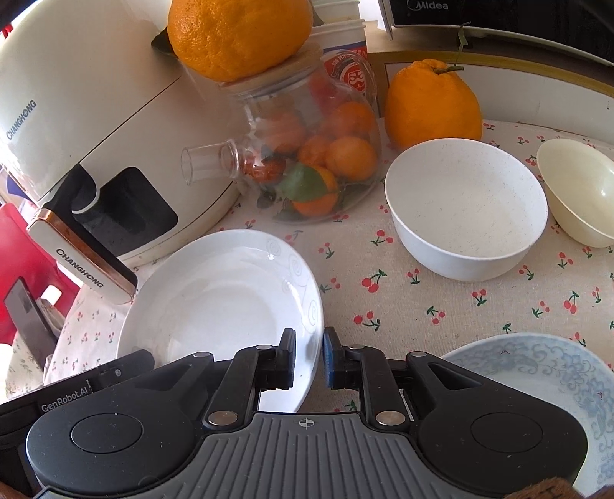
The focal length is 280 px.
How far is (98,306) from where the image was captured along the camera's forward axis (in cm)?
27.0

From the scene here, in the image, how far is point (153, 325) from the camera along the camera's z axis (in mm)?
184

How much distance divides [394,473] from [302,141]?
7.98 inches

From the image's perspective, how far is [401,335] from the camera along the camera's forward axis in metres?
0.163

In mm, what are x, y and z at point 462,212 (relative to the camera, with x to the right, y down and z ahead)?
(119, -40, 194)

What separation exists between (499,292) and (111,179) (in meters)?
0.295

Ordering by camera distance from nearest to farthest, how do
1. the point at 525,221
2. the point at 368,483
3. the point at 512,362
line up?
the point at 368,483, the point at 512,362, the point at 525,221

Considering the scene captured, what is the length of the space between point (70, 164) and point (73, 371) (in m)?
0.228

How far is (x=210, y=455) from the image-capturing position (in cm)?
4.3

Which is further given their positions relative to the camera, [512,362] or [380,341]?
[380,341]

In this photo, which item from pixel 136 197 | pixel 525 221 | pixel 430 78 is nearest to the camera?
pixel 525 221

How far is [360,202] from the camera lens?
0.229 meters

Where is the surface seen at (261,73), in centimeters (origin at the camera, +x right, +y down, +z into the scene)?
(-2.9, -12.1, 15.0)

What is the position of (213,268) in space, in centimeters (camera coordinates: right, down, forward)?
(-6.7, 0.2, 19.6)

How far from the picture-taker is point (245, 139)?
0.190 metres

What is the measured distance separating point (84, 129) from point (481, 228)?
0.304 metres

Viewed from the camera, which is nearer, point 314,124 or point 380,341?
point 380,341

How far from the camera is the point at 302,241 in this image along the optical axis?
22.3 cm

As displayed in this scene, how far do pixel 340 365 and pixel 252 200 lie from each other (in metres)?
0.216

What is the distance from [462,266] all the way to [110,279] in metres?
0.246

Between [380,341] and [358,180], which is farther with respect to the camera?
[358,180]

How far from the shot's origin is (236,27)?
110 millimetres

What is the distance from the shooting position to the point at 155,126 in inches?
6.98
